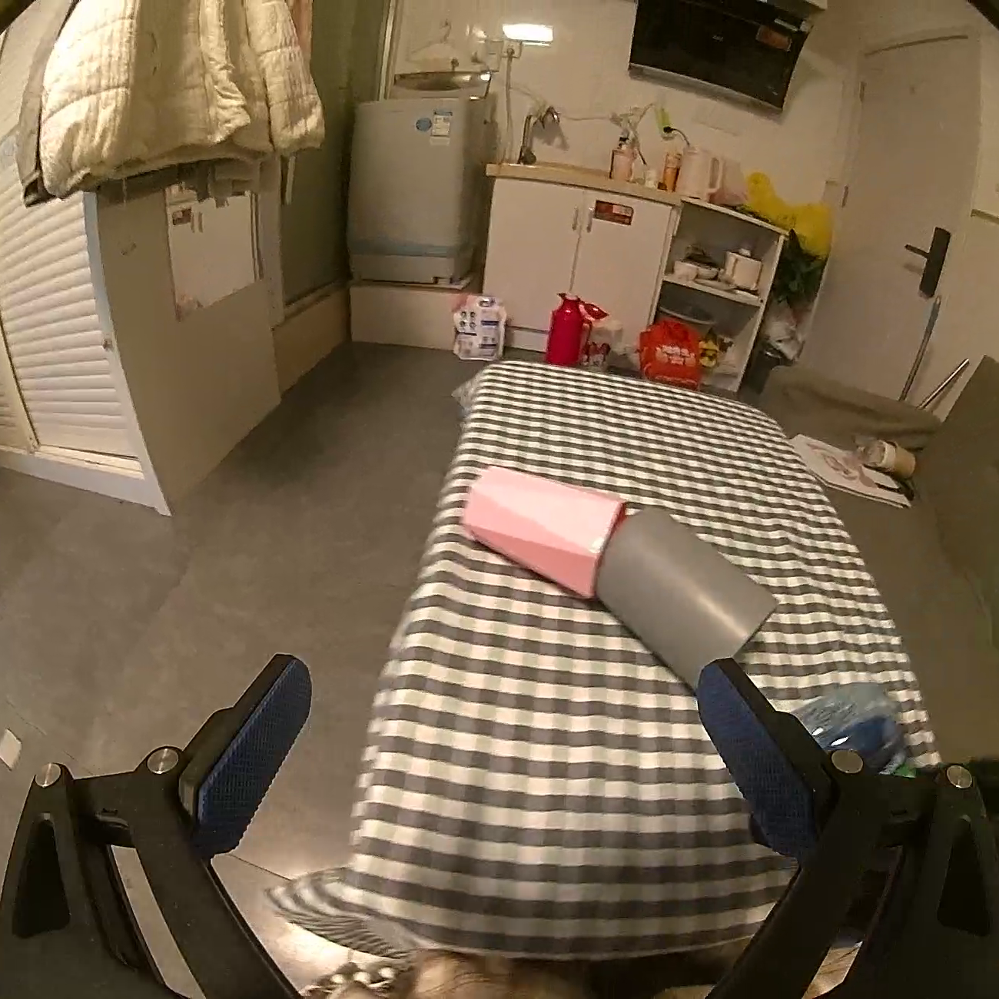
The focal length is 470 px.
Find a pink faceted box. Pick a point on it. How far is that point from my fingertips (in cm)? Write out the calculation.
Where the fingertips would meet: pixel (502, 649), depth ≈ 13.1 cm
Pink faceted box: pixel (556, 529), depth ≈ 27.6 cm
Ahead = object depth - fingertip depth = 27.6 - 13.1 = 14.5 cm
Right of the fingertips ≈ 3.1 cm
Down from the fingertips ≈ -3.3 cm
Distance = √(ahead² + right² + down²) = √(14.5² + 3.1² + (-3.3)²) = 15.2 cm
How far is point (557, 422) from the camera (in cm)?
46.8
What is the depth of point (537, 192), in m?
1.47
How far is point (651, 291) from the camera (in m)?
1.65
